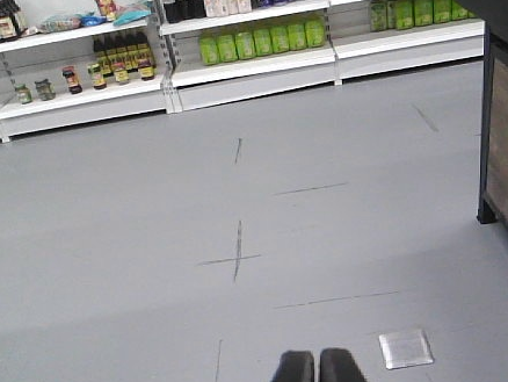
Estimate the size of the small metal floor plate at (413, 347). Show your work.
Actual size: about 12.1 cm
Edges: (382, 353), (430, 345)
Size in the image = sqrt((430 - 382)^2 + (353 - 345)^2) = 49 px
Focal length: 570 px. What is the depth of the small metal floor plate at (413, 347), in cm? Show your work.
Depth = focal length * actual size / size in the image = 570 * 12.1 / 49 = 140.8 cm
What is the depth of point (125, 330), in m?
1.647
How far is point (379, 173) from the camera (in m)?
2.235
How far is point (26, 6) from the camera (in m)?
3.252
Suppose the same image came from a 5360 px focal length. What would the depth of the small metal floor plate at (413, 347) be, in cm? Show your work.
Depth = focal length * actual size / size in the image = 5360 * 12.1 / 49 = 1323.6 cm
